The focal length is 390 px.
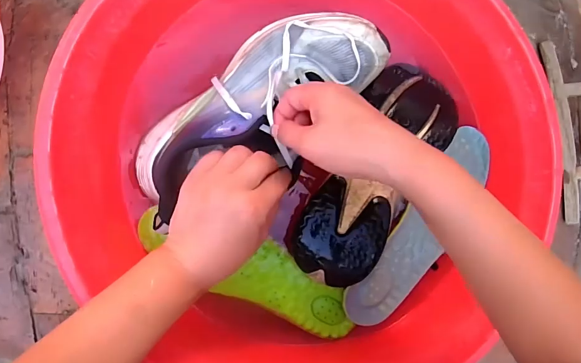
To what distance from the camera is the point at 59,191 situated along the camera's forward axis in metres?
0.29

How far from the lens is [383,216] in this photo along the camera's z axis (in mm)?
398

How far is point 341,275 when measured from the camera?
0.39 metres

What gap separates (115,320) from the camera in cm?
24.9

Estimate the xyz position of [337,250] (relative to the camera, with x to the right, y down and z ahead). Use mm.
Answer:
(49, 70, 390)

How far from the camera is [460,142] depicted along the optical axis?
45.2 cm

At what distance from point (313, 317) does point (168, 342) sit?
0.17 metres

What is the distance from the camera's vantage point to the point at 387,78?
1.426 feet

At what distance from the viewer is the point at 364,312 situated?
0.42 meters

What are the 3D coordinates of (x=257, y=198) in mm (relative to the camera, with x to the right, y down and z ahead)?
(-26, 13, 295)

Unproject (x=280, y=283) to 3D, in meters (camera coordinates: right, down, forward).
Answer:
(-0.010, 0.111, 0.412)

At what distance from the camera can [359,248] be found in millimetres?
388

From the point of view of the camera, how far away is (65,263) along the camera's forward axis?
0.29m

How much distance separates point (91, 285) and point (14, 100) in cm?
33.1

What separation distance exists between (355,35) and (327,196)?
164mm
